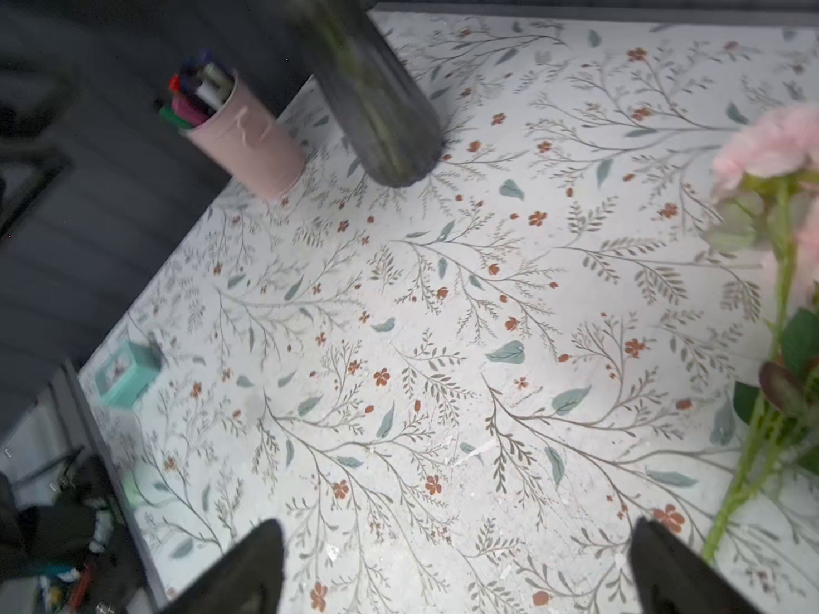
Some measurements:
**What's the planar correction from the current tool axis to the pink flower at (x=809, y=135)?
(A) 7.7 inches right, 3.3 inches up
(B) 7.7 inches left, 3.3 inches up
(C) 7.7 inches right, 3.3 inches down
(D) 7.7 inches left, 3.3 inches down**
A

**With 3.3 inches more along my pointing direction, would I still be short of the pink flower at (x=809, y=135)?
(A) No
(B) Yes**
B

